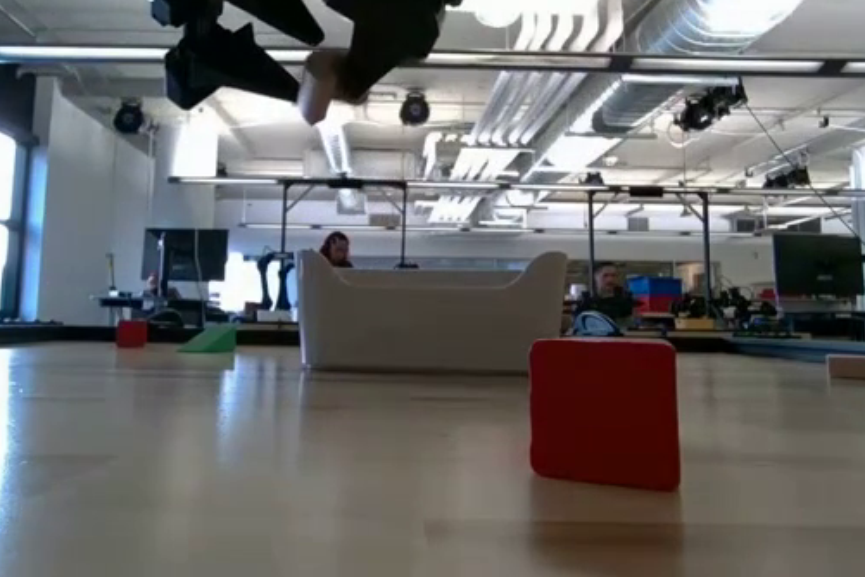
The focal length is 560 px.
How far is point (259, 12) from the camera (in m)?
0.326
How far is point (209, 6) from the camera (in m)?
0.366
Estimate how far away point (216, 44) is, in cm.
38.4
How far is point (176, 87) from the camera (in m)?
0.405
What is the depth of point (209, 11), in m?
0.369
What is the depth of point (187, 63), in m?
0.394
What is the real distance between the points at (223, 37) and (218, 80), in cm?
3.4
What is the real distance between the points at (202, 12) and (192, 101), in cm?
6.9
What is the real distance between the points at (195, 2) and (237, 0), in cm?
5.5
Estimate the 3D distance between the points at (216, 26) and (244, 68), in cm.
4.0
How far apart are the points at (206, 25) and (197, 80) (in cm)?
3.7
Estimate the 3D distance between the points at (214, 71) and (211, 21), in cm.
3.5
